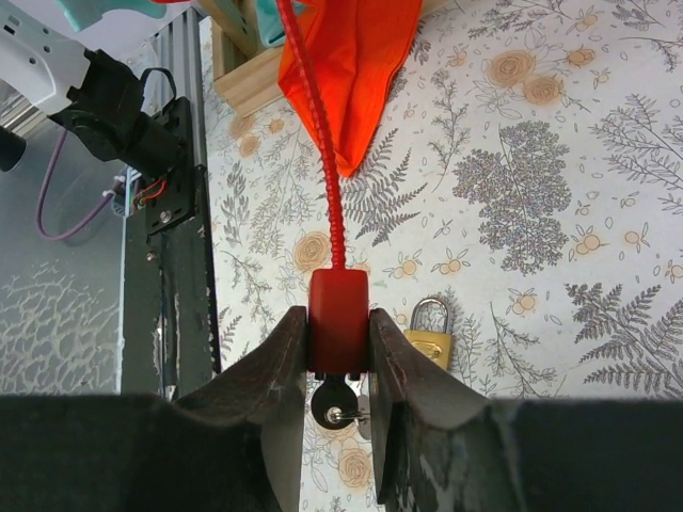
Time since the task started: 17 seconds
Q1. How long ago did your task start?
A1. My task started 17 seconds ago.

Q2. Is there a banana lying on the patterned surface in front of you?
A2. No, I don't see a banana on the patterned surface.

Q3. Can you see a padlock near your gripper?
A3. Yes, there is a padlock just to the right of my gripper's tips.

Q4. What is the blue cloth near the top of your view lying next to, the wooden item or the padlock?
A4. The cloth is bright orange-red rather than blue, and it lies next to the wooden item.

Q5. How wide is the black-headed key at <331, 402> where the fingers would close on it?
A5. 1.4 cm.

